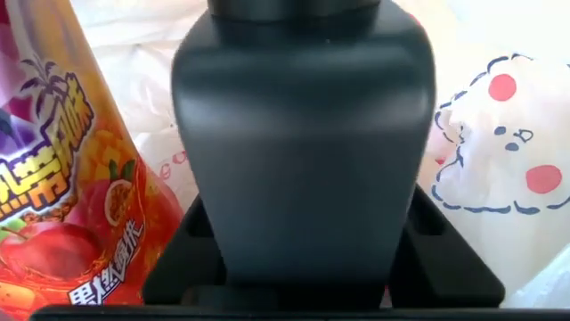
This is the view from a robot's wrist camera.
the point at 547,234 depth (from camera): 102 mm
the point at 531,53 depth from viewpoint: 113 mm
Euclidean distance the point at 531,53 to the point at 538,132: 31 mm
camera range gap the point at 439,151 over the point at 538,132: 35 mm
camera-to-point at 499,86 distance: 127 mm
